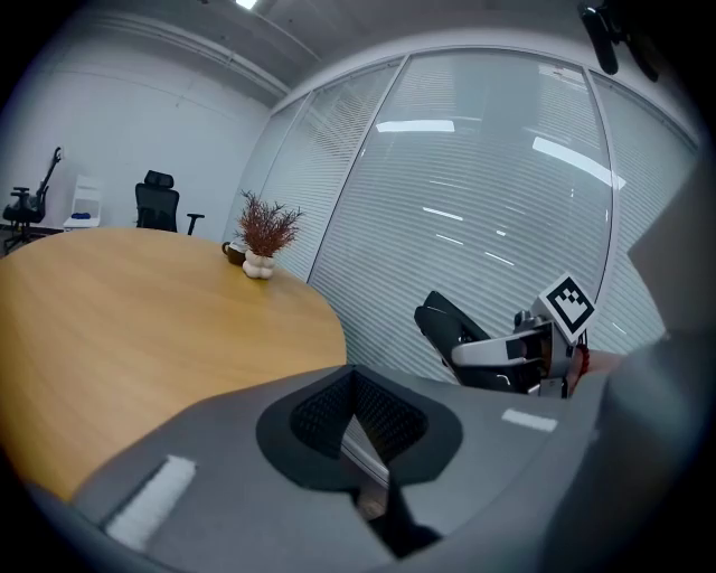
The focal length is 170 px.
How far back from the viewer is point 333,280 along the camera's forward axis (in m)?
0.788

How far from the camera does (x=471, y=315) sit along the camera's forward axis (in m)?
0.467

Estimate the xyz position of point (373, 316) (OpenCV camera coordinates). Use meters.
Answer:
(0.068, 0.122, 0.666)

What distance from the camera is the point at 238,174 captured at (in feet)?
6.032

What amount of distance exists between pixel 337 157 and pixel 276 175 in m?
0.736

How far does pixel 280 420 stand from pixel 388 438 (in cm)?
5.6

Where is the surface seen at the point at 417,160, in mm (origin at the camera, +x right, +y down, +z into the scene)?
(252, -511, 575)

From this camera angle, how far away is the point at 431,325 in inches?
7.65

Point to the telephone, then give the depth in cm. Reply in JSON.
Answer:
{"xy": [450, 325], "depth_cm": 18.4}

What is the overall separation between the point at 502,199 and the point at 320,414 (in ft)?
2.263

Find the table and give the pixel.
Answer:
(133,313)

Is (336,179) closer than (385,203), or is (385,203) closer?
(385,203)

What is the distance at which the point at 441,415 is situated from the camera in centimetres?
5.3

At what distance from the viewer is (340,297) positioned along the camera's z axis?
760mm

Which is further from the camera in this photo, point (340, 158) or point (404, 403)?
point (340, 158)

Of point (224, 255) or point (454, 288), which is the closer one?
point (454, 288)

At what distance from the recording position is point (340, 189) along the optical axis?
2.585ft

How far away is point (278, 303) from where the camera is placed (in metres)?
0.430

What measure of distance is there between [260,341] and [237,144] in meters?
2.915
